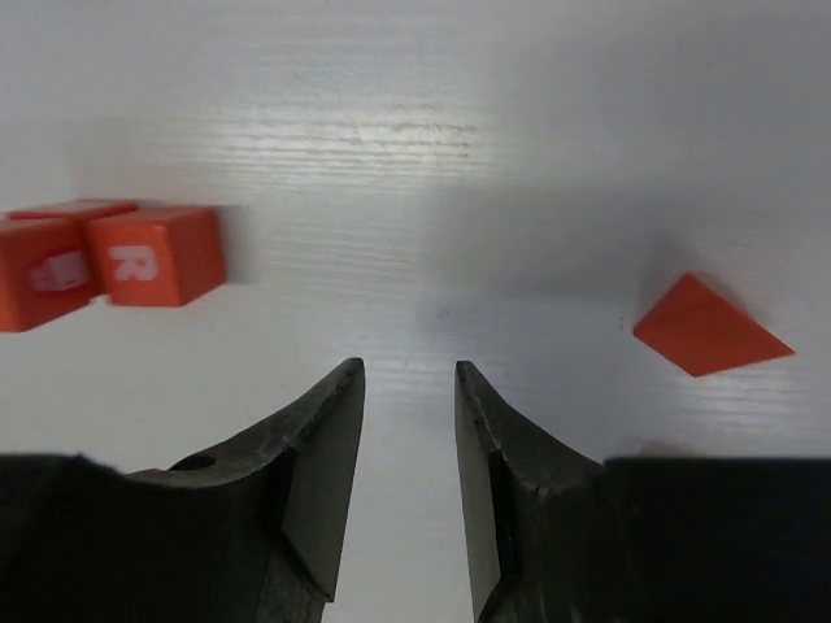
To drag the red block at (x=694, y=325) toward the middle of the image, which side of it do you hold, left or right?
left
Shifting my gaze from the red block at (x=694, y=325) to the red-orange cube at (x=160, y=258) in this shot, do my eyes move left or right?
left
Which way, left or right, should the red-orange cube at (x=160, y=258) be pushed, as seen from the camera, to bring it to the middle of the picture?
right
